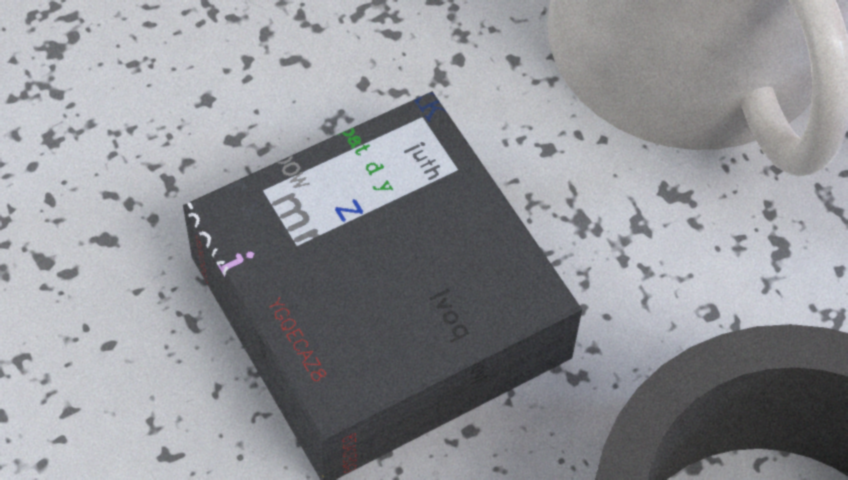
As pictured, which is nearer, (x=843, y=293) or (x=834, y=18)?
(x=834, y=18)

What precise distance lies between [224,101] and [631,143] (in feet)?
0.386

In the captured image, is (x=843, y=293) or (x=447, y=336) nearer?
(x=447, y=336)

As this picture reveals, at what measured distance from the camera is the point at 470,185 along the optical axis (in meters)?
0.490

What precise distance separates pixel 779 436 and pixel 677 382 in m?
0.051

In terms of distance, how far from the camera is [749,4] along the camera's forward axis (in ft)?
1.556

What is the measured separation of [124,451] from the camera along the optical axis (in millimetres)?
482

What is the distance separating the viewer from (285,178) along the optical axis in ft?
1.607

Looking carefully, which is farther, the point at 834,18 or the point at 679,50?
the point at 679,50

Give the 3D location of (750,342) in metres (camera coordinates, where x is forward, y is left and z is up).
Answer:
(0.448, -0.078, -0.025)

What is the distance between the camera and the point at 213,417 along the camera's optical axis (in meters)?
0.487

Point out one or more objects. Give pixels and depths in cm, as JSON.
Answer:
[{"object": "box", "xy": [381, 284], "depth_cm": 47.5}]

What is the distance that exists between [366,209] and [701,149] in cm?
10.7

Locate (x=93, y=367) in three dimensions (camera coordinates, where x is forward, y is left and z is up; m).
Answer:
(0.494, 0.088, -0.034)

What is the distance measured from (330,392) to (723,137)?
144 millimetres

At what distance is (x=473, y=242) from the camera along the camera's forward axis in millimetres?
481

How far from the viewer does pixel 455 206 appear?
0.487m

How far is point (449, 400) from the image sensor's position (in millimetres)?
476
